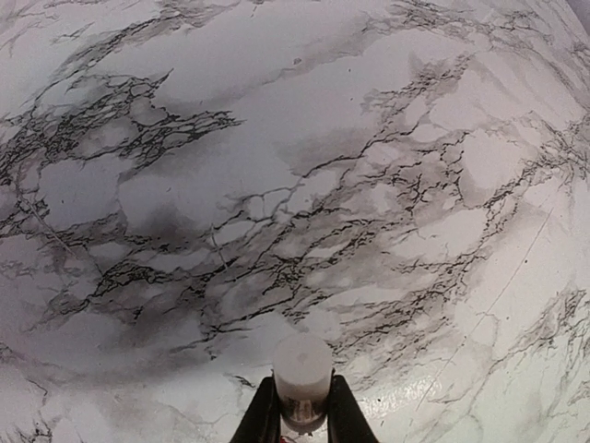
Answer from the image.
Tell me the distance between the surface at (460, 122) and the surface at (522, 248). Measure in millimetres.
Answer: 99
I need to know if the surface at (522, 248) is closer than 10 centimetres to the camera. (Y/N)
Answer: N.
